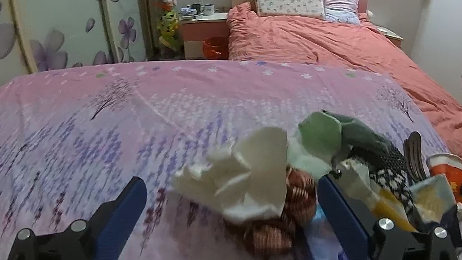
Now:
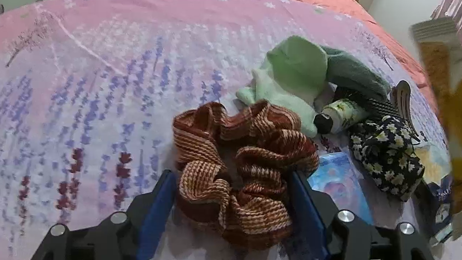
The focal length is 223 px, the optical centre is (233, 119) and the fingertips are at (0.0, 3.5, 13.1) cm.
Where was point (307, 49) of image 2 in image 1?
[325, 120]
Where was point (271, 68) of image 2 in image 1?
[301, 136]
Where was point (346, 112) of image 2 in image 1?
[353, 167]
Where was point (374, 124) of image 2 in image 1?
[375, 175]
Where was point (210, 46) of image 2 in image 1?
[257, 119]
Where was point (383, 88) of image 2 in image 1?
[385, 145]
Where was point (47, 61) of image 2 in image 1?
[130, 122]
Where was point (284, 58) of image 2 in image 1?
[310, 128]
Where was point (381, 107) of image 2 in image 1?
[386, 159]
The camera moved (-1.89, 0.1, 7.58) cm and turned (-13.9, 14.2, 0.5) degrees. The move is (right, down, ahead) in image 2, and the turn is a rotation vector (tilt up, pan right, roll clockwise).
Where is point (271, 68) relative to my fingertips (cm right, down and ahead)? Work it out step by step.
Same point in image 1: (301, 136)
Lens distortion: small
With the camera's turn undone = (301, 136) rotated by (13.9, -14.2, -0.5) degrees = (244, 81)
Shift in x = 244 - 271 = -27 px
Pixels from centre = 244 - 233 = 11 px
Depth = (focal length * move right - pixels from centre * move ahead) / shift = (223 * (-1.89) - 11 * 7.58) / (-27) = (-421.47 - 83.38) / (-27) = -504.85 / (-27) = 18.7 cm
Right of the camera: about 3.3 cm
Down from the camera: about -4.4 cm
Offset = (right, down, depth) - fingertips = (3.3, -4.4, 18.7) - (0.0, 3.5, 13.1) = (3.3, -7.9, 5.6) cm
If I closed now, would that point be between the fingertips? no
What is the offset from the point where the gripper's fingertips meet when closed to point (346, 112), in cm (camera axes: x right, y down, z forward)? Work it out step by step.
Same point in image 1: (353, 167)
Lens distortion: too large to triangulate
Depth by eye: about 16.4 cm
Right of the camera: about 9.1 cm
Down from the camera: about -0.6 cm
Offset = (right, down, depth) - fingertips = (9.1, -0.6, 16.4) - (0.0, 3.5, 13.1) = (9.1, -4.1, 3.3) cm
If I closed now, would that point be between the fingertips? no
